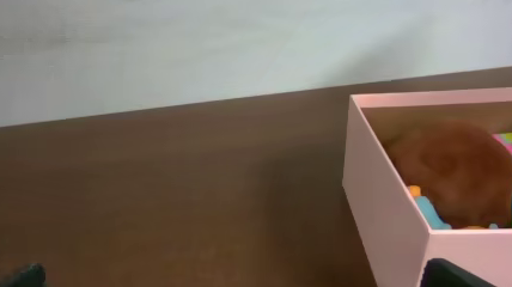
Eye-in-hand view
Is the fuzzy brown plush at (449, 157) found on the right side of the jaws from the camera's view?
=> yes
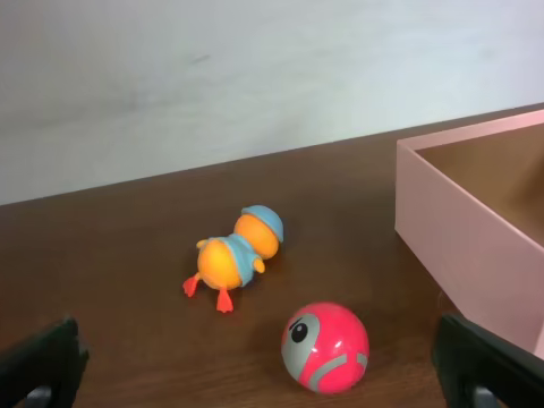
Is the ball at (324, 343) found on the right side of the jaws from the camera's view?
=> yes
